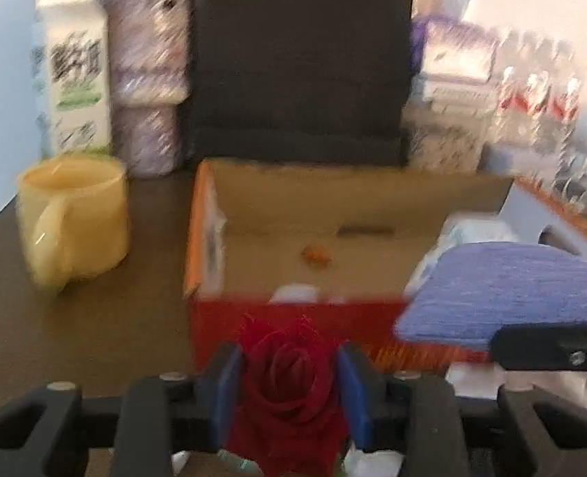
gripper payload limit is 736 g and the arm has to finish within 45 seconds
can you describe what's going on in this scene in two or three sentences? a red rose is in front of the camera between the dark gripper fingers, with an open cardboard box behind it on a dark table. a yellow mug sits off to the left, and there's a carton and some clear bottles in the background. a bluish-purple thing with a black part sticks in from the right.
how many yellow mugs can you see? just one
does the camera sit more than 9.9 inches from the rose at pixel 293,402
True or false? false
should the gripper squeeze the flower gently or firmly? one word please gently
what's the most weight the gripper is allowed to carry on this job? 736 g
